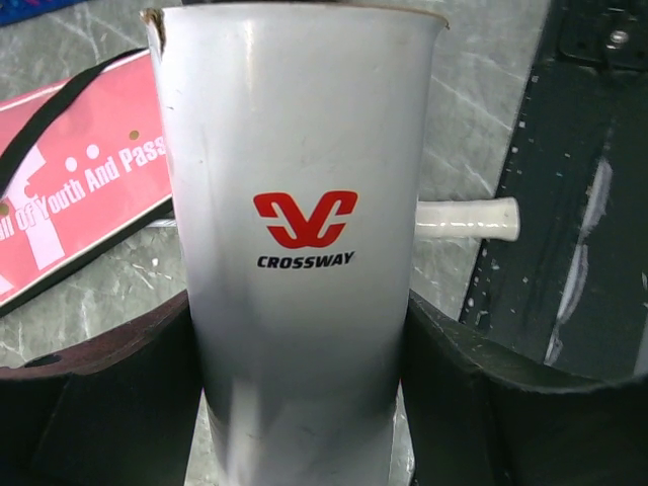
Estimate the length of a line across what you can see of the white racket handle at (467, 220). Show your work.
Physical size: about 2.5 cm
Opposite edges: (467, 201), (467, 237)
Apparent size = 237 - 201 = 36 px
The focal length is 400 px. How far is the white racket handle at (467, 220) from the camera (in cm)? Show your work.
Distance from the camera = focal length * physical size / apparent size = 400 * 2.5 / 36 = 27.8 cm
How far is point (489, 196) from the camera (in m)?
0.302
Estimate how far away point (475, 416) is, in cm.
6.8
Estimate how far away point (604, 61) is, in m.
0.292
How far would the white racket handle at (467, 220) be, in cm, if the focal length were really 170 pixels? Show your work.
Distance from the camera = focal length * physical size / apparent size = 170 * 2.5 / 36 = 11.8 cm
